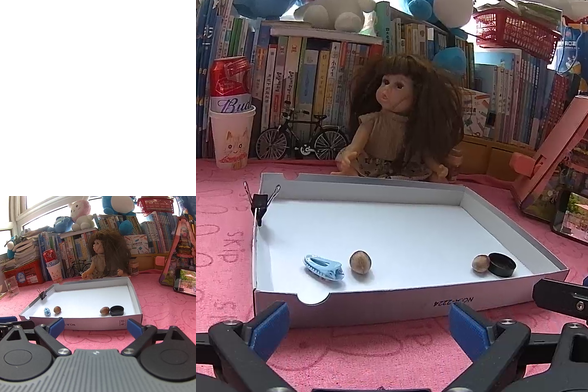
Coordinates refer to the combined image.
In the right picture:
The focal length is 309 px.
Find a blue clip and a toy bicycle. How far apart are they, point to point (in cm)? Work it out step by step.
Blue clip: pixel (323, 267), depth: about 24.9 cm
Toy bicycle: pixel (306, 150), depth: about 53.6 cm
Gap in the image plane: about 19.1 cm
Depth gap = 53.6 - 24.9 = 28.7 cm
Distance = sqrt(gap in the image plane^2 + depth gap^2) = sqrt(19.1^2 + 28.7^2) = 34.5 cm
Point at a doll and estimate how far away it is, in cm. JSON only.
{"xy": [402, 124], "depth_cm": 47.6}
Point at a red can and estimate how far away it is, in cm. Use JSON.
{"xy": [230, 80], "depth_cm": 37.9}
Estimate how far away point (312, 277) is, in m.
0.253
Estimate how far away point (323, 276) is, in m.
0.249
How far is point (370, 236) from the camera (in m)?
0.335
